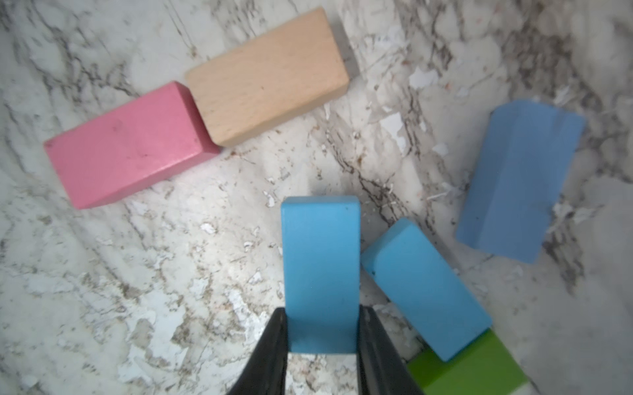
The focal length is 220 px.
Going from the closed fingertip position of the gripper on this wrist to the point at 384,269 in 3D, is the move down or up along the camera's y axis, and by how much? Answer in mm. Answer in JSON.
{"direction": "up", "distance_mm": 21}

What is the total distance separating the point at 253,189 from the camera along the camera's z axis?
0.11 metres

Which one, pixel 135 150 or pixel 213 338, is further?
pixel 213 338

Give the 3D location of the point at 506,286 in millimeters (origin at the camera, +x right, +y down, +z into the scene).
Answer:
(96, 43, 113)

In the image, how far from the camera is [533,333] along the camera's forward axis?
0.378ft

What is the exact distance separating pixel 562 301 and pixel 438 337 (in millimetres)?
73

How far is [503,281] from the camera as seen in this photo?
11.2 cm

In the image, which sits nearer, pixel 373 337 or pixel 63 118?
pixel 373 337

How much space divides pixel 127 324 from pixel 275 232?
0.09m

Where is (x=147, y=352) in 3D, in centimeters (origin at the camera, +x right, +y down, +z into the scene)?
(-8.9, 7.6, 11.5)

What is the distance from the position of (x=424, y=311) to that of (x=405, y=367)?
4.0 cm

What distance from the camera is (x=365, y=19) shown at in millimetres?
99

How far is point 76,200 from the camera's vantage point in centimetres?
9.2

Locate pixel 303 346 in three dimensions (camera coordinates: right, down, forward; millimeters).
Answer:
(-6, 56, 88)

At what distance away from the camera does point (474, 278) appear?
0.367ft

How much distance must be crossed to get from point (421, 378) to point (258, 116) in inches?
5.28

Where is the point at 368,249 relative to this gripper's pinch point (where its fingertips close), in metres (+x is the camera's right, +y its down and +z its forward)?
(0.024, -0.027, 0.012)

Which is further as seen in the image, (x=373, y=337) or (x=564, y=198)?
(x=564, y=198)

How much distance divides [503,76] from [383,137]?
61mm

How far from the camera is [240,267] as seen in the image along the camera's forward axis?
11.1 centimetres

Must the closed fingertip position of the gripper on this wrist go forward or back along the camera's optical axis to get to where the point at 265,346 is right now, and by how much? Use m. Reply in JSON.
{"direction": "back", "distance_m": 0.023}

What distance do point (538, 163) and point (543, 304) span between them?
7.3 centimetres

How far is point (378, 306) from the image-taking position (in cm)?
11.3

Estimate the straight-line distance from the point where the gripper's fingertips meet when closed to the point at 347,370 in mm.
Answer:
44

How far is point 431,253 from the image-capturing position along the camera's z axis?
96 mm
